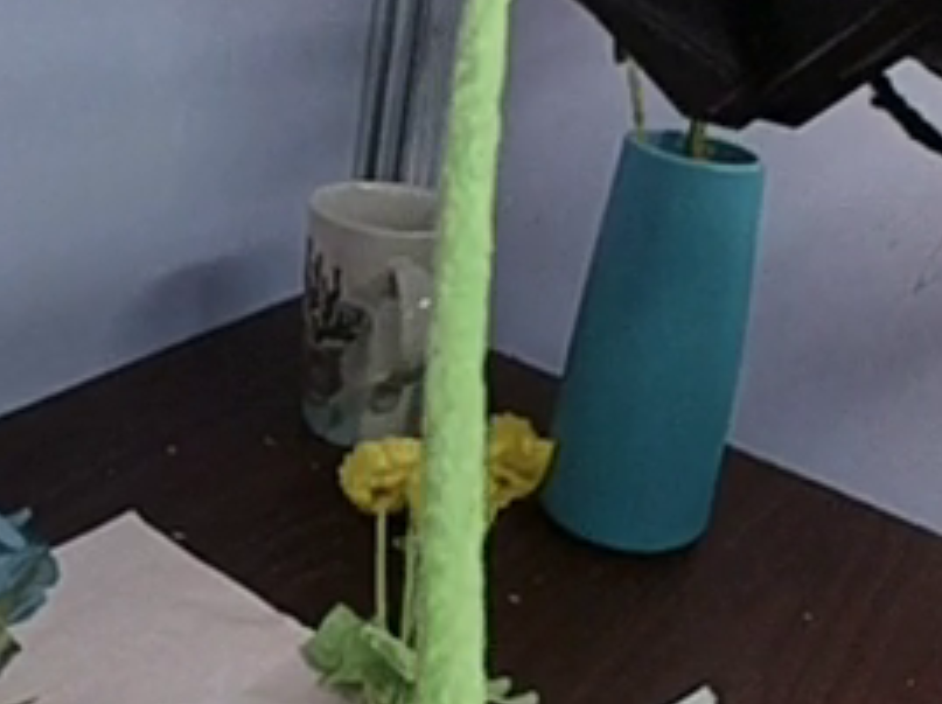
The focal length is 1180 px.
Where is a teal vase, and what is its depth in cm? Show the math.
Pixel: (649, 380)
Edges: (576, 326), (741, 359)
Apparent span = √((741 − 576)² + (359 − 326)²) = 168 px
Real span ≈ 8.5 cm
Depth = focal length × real span ÷ apparent span = 1180 × 8.5 ÷ 168 = 59.7 cm
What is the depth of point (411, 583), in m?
0.56
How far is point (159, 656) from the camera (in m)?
0.50
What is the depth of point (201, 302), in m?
0.80
